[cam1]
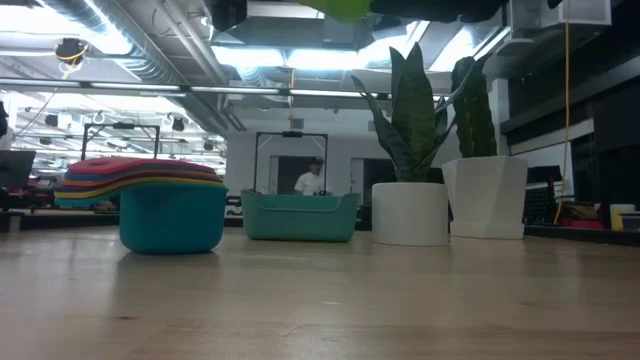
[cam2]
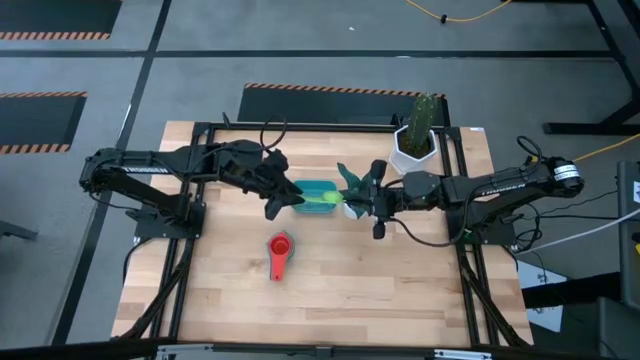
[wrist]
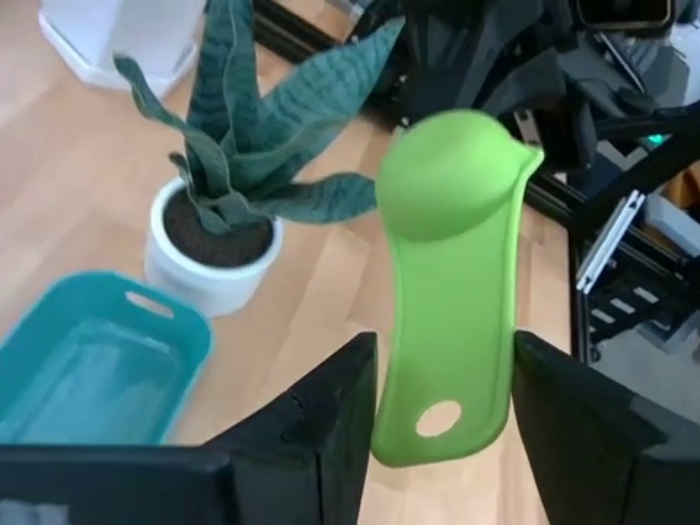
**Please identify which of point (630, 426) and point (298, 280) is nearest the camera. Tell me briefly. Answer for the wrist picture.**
Looks like point (630, 426).

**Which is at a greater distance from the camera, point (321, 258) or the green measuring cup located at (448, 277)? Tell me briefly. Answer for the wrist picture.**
Looks like point (321, 258).

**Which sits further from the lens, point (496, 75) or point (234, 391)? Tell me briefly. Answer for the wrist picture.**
That's point (234, 391).

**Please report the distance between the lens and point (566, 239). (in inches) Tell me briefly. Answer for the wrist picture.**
Point (566, 239) sits about 27.2 in away.

